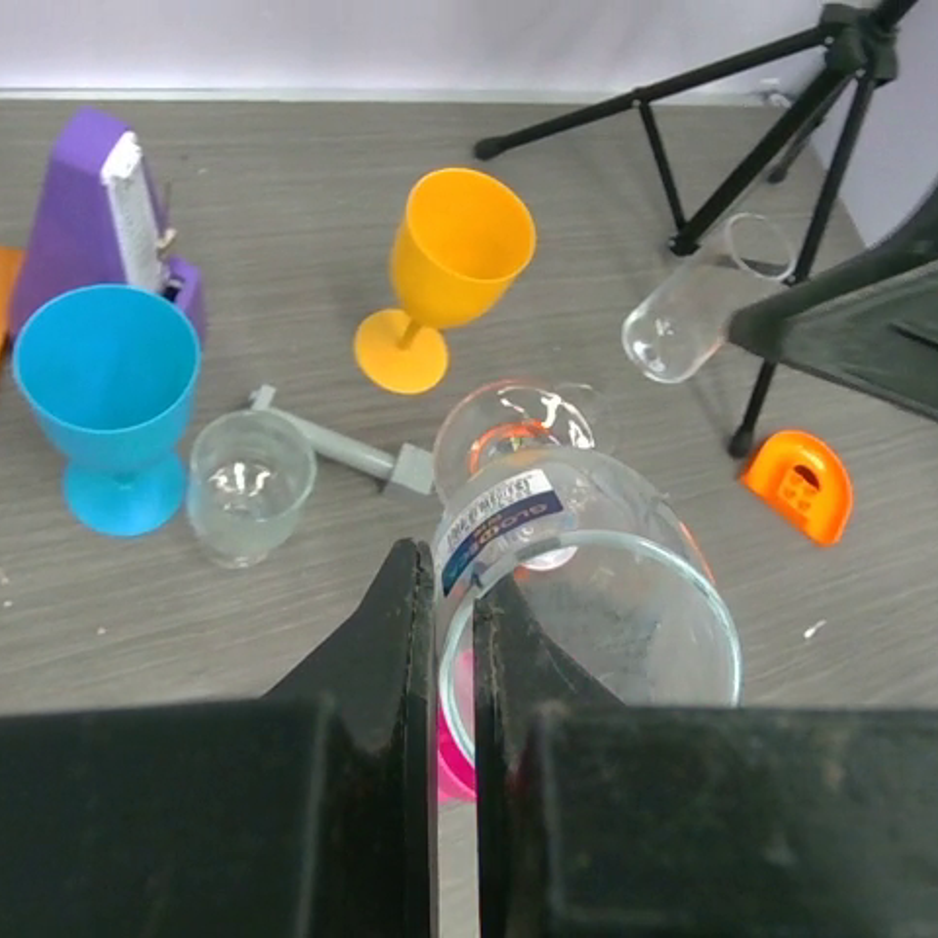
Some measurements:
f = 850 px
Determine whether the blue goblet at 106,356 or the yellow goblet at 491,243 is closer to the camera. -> the blue goblet
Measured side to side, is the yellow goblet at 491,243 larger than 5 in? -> no
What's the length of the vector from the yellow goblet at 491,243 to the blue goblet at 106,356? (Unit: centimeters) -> roughly 25.4 cm
